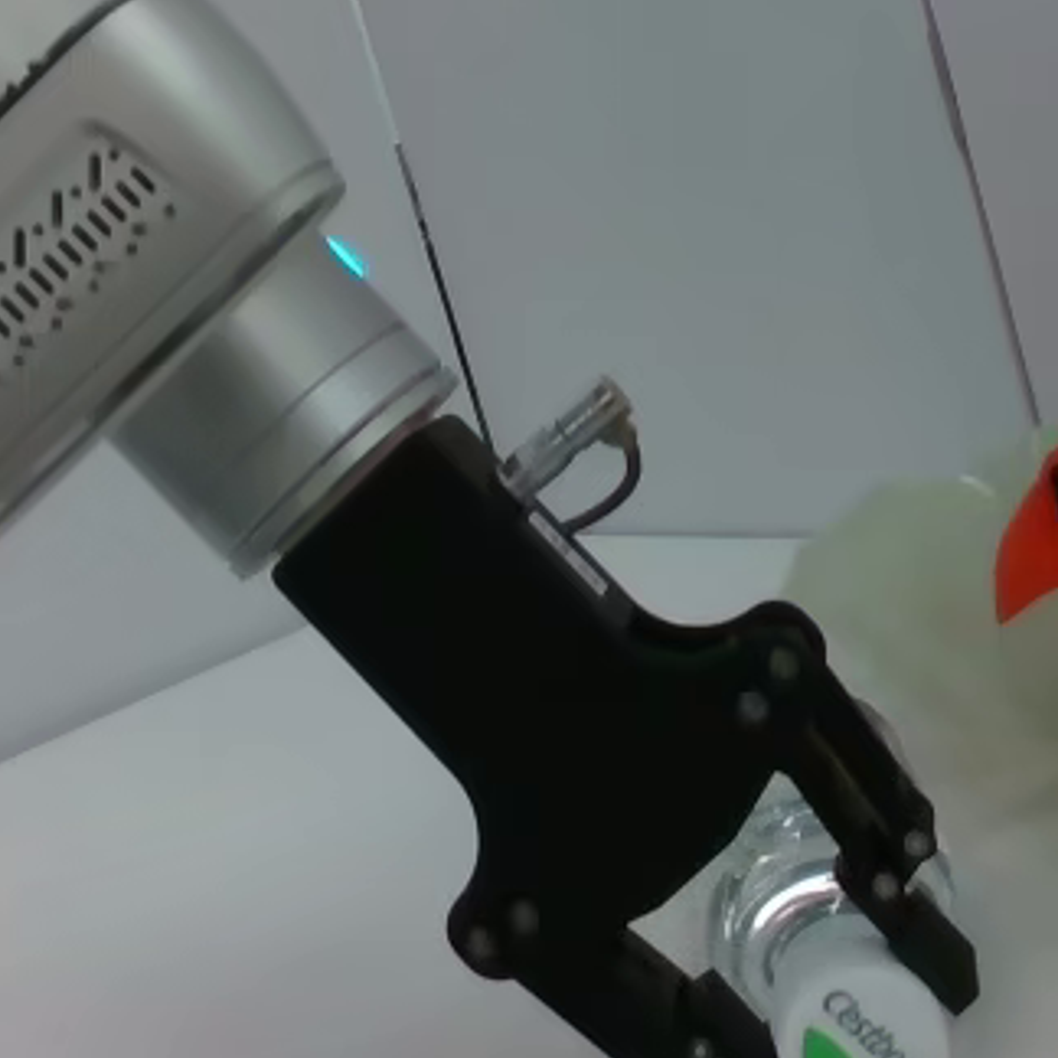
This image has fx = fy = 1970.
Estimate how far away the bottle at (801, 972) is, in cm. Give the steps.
True span ≈ 2.8 cm
Opposite edges: (753, 1005), (873, 926)
Span in the image = √((873 − 753)² + (1005 − 926)²) = 144 px
Depth = focal length × true span / span in the image = 1970 × 2.8 / 144 = 38.3 cm
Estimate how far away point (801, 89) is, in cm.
82.8
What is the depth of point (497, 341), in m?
1.065
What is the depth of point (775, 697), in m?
0.359
